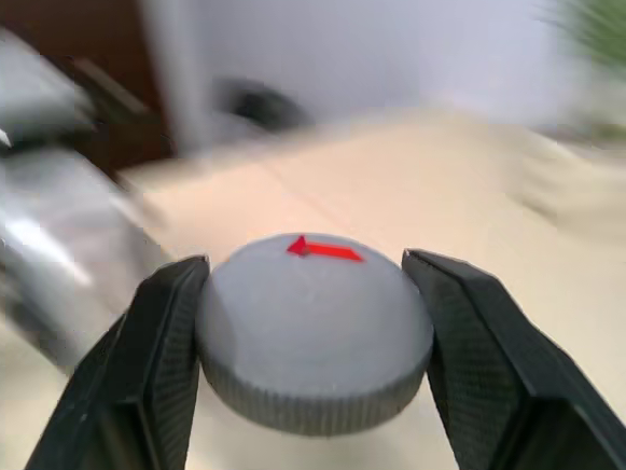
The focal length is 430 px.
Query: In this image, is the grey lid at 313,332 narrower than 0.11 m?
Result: yep
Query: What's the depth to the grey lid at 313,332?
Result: approx. 8.0 cm
